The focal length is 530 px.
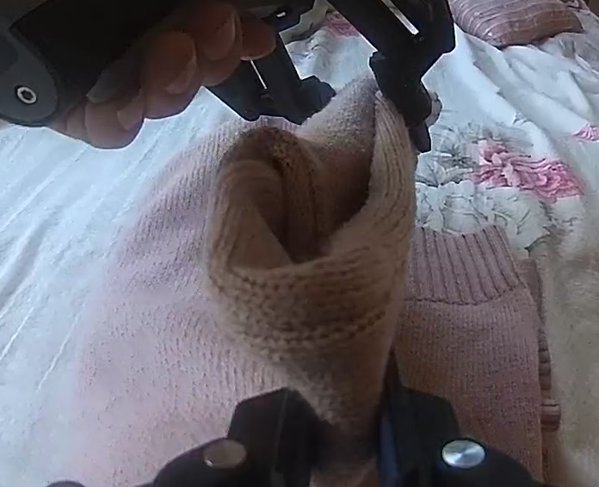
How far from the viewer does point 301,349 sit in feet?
0.31

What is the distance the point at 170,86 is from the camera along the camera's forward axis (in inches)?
4.65

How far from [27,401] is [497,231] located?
1.080 ft

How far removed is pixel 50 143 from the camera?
546mm

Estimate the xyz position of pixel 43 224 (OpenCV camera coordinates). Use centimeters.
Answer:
(-22.1, -1.5, 41.8)

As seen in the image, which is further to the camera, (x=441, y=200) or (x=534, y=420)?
(x=441, y=200)

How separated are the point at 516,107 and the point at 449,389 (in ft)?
1.67

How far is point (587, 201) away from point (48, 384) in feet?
1.44

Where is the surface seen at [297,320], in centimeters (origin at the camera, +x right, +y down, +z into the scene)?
(0.0, 1.4, 9.4)

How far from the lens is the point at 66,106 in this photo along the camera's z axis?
0.10m

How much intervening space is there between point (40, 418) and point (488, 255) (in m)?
0.30

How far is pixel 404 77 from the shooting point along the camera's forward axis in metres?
0.22

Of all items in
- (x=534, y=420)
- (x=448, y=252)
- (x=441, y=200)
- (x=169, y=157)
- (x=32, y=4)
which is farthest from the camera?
(x=169, y=157)

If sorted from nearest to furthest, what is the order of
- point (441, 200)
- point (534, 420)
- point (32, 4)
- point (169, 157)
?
1. point (32, 4)
2. point (534, 420)
3. point (441, 200)
4. point (169, 157)

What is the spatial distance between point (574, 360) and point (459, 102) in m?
0.45

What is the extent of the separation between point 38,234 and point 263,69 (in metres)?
0.28

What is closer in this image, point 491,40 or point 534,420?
point 534,420

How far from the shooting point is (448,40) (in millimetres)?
203

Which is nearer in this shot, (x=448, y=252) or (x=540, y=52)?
(x=448, y=252)

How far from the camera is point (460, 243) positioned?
364mm

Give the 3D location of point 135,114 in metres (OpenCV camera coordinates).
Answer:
(-0.041, -0.031, 0.124)

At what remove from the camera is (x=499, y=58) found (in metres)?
0.84

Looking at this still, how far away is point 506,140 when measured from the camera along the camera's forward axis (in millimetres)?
516
